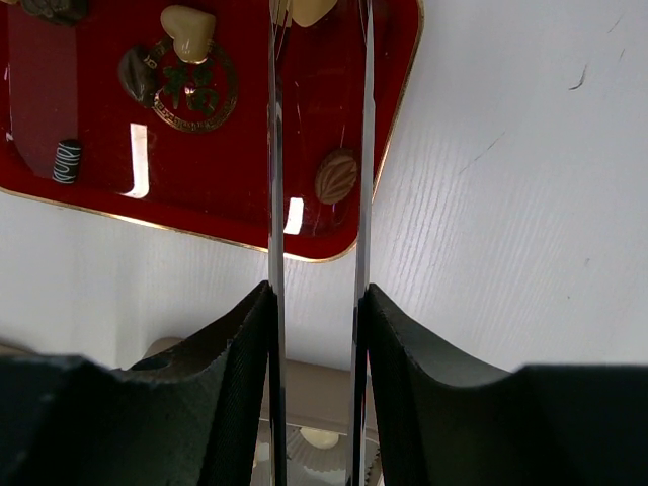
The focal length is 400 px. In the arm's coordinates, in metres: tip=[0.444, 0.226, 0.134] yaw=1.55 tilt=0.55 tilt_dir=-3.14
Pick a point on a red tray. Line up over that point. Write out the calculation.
Red tray: pixel (198, 182)
Going straight down, the gripper lands at: (323, 215)
Error right in the image ≈ -0.078 m
Error up in the image ≈ 0.020 m
Image right, in the arm's axes = (cos(yaw), sin(yaw)) = (cos(1.55), sin(1.55)) = (0.021, 1.000)
Image up, in the arm's axes = (-sin(yaw), cos(yaw)) = (-1.000, 0.021)
Move = error right * image right + error up * image up = -0.078 * (0.021, 1.000) + 0.020 * (-1.000, 0.021) = (-0.022, -0.078) m
New position = tip + move = (0.444, 0.226) + (-0.022, -0.078) = (0.422, 0.148) m
Length of the move = sqrt((-0.022)^2 + (-0.078)^2) = 0.081 m
Already lined up (within 0.02 m)? 0.081 >= 0.02, so no
